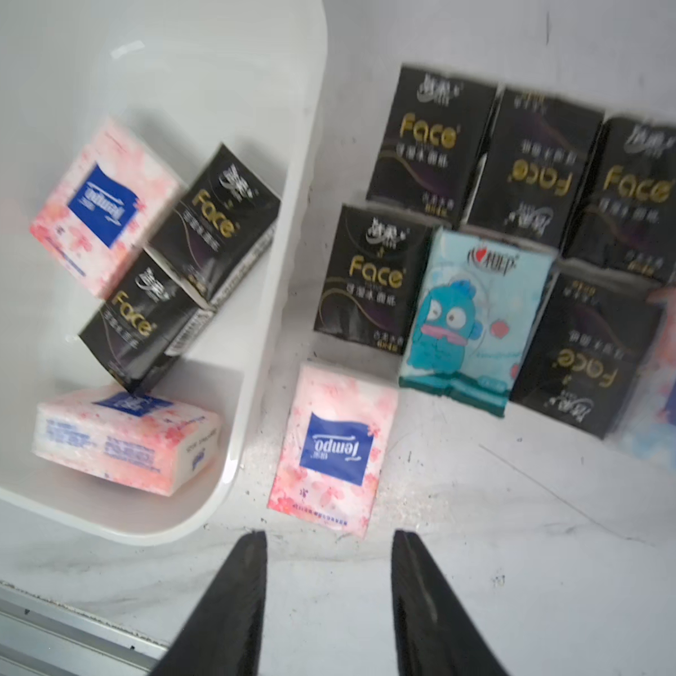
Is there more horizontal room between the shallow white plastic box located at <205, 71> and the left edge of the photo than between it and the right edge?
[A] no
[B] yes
A
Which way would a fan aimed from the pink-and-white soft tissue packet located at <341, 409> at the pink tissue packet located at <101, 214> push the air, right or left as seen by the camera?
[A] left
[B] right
A
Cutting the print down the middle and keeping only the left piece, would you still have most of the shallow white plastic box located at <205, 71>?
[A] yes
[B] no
A
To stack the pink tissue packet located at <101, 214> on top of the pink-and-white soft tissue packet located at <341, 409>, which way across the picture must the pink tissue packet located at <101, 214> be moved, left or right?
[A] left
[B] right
B
